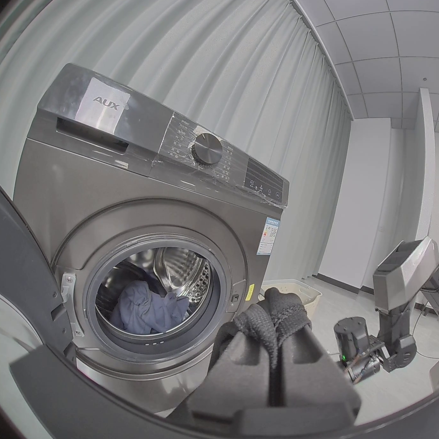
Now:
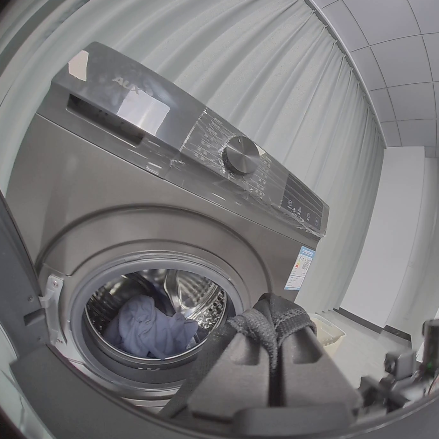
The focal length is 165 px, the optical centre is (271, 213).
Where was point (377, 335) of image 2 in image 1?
[355, 295]
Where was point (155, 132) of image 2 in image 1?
[134, 140]
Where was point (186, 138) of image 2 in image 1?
[162, 142]
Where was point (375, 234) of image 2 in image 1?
[345, 203]
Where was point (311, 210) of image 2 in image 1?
[272, 186]
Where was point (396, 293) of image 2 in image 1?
[368, 256]
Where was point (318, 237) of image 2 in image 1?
[280, 209]
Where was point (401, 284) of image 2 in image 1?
[372, 247]
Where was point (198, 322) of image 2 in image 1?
[189, 298]
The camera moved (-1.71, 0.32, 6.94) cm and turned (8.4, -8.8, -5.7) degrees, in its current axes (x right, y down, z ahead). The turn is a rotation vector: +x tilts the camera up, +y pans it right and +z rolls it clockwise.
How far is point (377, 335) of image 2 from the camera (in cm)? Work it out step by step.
Match in image 1: (355, 295)
Lens distortion: too large to triangulate
Estimated depth: about 153.9 cm
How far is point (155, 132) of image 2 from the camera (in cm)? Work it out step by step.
Match in image 1: (134, 140)
Lens distortion: too large to triangulate
Estimated depth: about 15.8 cm
